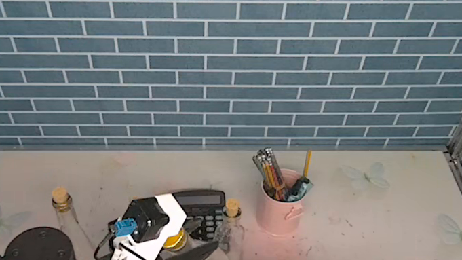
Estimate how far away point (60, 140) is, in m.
1.26
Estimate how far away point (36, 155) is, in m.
1.23
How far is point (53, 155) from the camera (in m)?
1.23
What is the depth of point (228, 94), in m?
1.14
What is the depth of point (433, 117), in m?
1.21
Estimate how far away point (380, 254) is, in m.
1.05
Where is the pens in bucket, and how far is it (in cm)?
(264, 159), 97.0 cm
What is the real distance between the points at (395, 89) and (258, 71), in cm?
31.9
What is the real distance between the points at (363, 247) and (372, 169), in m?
0.23
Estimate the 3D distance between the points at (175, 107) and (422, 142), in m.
0.64
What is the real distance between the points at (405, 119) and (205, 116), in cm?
48.7
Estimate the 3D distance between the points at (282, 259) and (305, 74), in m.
0.41
